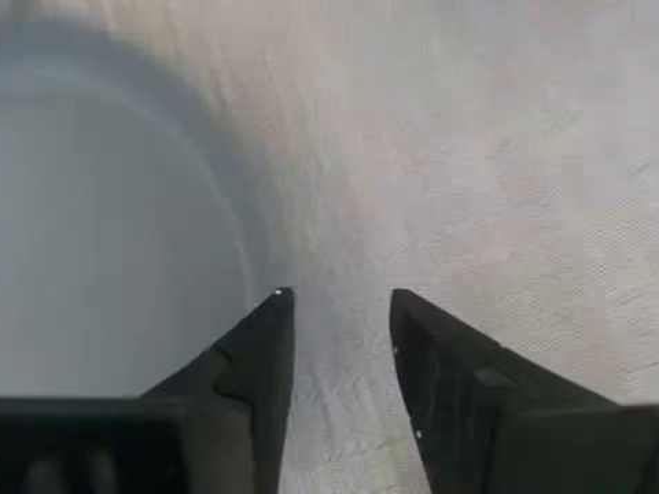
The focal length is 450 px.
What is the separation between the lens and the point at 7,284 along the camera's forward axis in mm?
147

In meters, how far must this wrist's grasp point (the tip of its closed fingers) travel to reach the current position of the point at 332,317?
0.036

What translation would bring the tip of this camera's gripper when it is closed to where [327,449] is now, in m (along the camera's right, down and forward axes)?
(-0.004, 0.046, 0.032)

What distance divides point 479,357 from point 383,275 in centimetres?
7.2

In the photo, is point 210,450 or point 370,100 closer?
point 210,450

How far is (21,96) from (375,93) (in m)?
0.126

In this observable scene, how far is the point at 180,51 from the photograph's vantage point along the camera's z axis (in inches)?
6.04

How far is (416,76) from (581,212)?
6.8 centimetres

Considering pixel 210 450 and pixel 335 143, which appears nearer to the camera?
pixel 210 450

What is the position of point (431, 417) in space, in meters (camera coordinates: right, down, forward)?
(0.019, 0.032, 0.083)

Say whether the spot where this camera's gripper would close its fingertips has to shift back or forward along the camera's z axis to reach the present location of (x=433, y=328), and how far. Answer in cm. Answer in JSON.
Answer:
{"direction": "back", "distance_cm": 2.3}

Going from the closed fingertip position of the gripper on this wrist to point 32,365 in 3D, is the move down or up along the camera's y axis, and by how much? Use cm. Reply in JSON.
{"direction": "down", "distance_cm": 2.1}

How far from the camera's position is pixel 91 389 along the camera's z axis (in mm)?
143

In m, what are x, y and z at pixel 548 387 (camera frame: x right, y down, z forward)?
(0.031, 0.020, 0.065)

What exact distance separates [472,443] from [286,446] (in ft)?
0.290

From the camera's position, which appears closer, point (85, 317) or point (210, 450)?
point (210, 450)

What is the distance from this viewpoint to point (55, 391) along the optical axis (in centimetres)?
14.4

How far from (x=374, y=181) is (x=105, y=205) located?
92 mm

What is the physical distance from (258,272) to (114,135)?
0.229 feet

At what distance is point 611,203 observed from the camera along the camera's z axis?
144 mm

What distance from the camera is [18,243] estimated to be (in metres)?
0.148

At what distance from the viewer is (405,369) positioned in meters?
0.095

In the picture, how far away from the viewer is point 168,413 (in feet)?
0.115

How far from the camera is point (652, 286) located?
141 mm

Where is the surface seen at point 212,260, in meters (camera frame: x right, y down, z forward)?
(-0.039, 0.004, 0.144)
